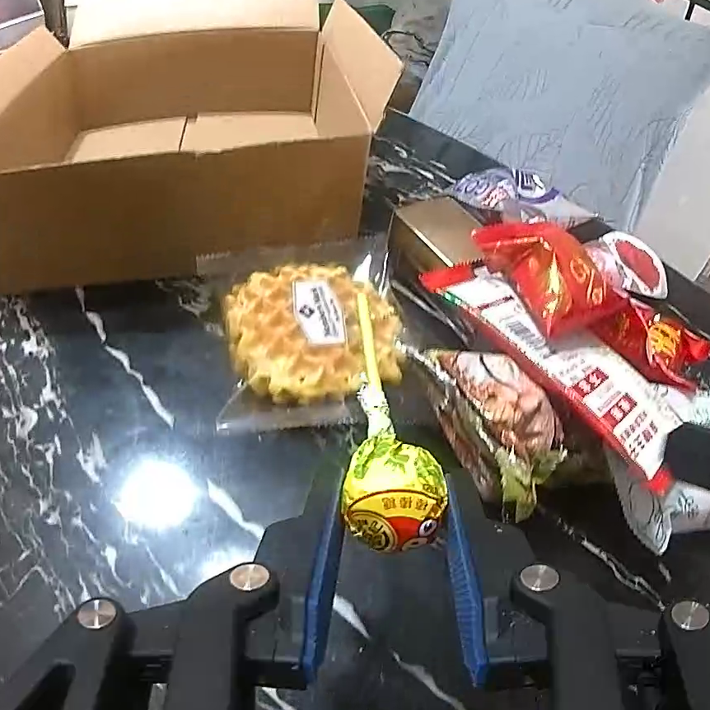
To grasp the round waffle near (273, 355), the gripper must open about 7.8 cm.
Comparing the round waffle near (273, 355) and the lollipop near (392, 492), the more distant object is the round waffle.
